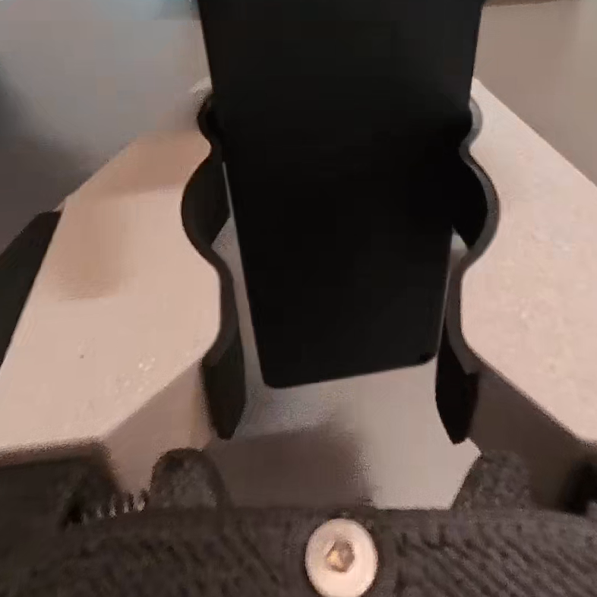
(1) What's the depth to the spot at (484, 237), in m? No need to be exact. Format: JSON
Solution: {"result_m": 0.09}
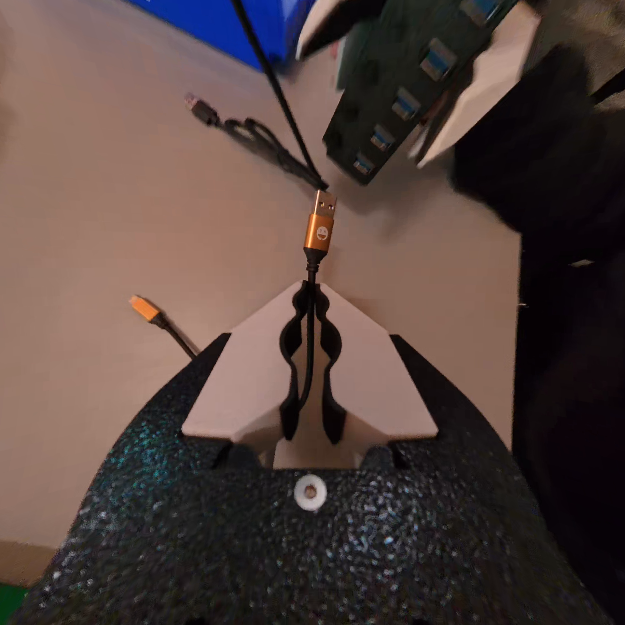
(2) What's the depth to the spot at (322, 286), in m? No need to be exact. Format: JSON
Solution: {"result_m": 0.13}
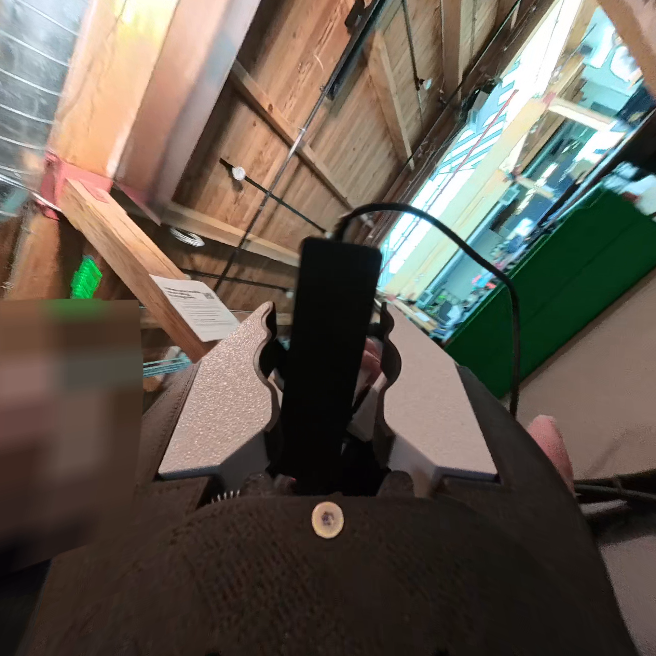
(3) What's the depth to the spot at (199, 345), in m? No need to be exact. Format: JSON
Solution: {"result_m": 1.14}
